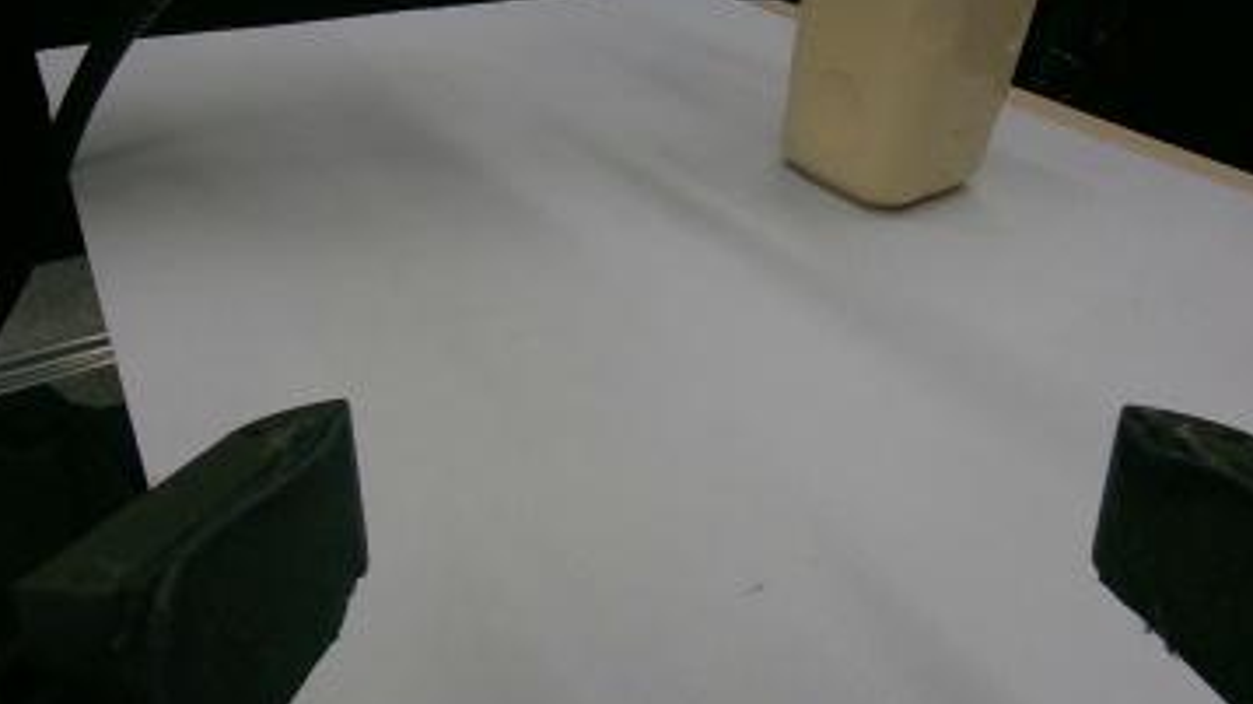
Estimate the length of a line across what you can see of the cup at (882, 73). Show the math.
Physical size ≈ 9.7 cm
Endpoints: (791, 60), (1006, 91)
Size in pixels = √((1006 − 791)² + (91 − 60)²) = 217 px
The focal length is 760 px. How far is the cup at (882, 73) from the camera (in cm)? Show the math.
Depth = focal length × physical size ÷ size in pixels = 760 × 9.7 ÷ 217 = 34.0 cm
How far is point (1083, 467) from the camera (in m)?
0.232
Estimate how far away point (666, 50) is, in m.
0.530
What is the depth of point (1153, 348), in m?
0.282
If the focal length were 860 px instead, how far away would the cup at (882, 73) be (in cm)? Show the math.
Depth = focal length × physical size ÷ size in pixels = 860 × 9.7 ÷ 217 = 38.4 cm
